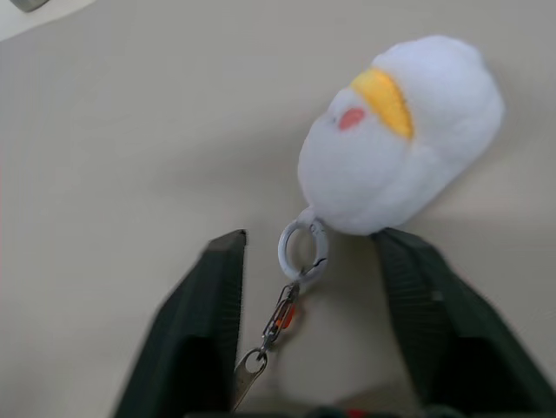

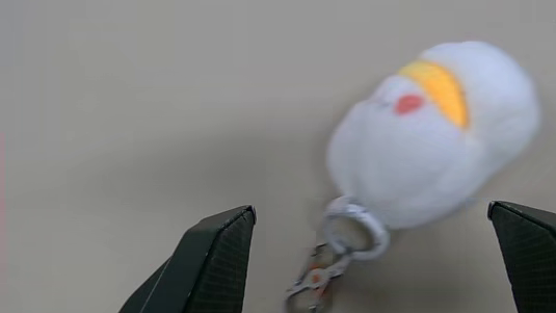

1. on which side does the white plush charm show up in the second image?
right
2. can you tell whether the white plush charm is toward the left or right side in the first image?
right
